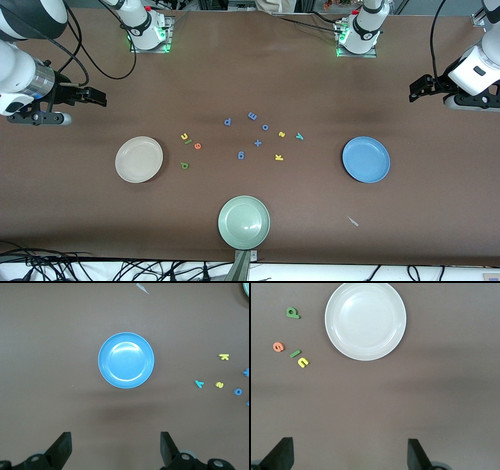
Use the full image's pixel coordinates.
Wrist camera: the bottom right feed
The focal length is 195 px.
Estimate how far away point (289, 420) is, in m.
0.59
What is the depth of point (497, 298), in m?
0.47
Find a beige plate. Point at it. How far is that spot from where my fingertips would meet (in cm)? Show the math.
Where the fingertips would meet: pixel (352, 443), depth ~ 16.4 cm
Beige plate: pixel (366, 318), depth ~ 48.9 cm
Forward = object depth - fingertip depth = 48.9 - 16.4 = 32.5 cm
Right of the fingertips ~ 1.3 cm
Down from the fingertips ~ -19.5 cm
Straight-line distance = sqrt(forward**2 + right**2 + down**2) = sqrt(32.5**2 + 1.3**2 + (-19.5)**2) = 37.9 cm
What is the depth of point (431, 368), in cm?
53.3
